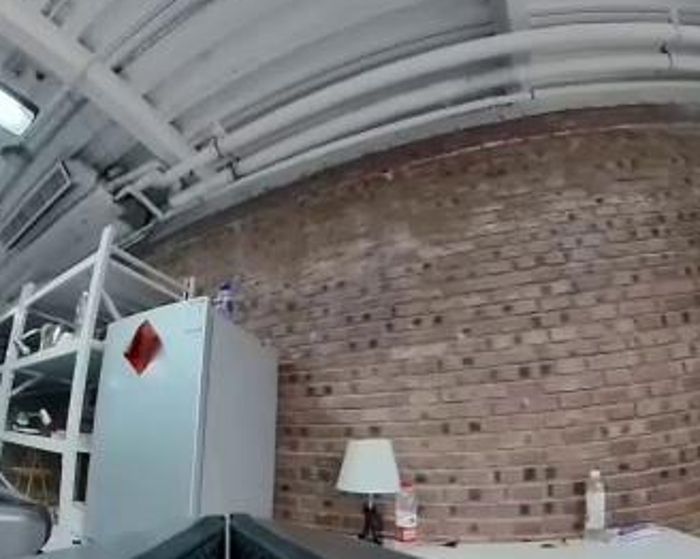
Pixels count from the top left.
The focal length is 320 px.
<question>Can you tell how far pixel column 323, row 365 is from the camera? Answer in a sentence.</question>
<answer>Pixel column 323, row 365 has a depth from the camera of 1.34 m.</answer>
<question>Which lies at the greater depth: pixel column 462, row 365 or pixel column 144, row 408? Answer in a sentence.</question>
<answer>Comparing how far pixel column 462, row 365 and pixel column 144, row 408 are from the camera, the farther is pixel column 462, row 365.</answer>
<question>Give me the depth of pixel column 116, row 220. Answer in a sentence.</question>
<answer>The estimated depth of pixel column 116, row 220 from the camera is 1.86 m.</answer>
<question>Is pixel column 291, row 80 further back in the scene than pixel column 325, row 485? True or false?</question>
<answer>True.</answer>
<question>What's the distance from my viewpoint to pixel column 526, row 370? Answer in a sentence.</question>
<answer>The z-distance from the camera to pixel column 526, row 370 is 1.16 m.</answer>
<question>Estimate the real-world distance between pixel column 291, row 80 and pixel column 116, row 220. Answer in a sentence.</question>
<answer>Pixel column 291, row 80 and pixel column 116, row 220 are 1.44 m apart.</answer>
